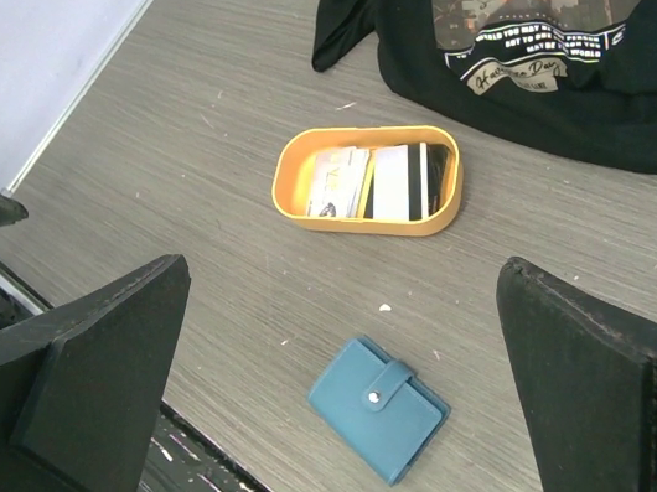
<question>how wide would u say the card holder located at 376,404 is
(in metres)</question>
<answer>0.106 m</answer>
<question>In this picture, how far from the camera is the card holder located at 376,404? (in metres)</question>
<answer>0.448 m</answer>
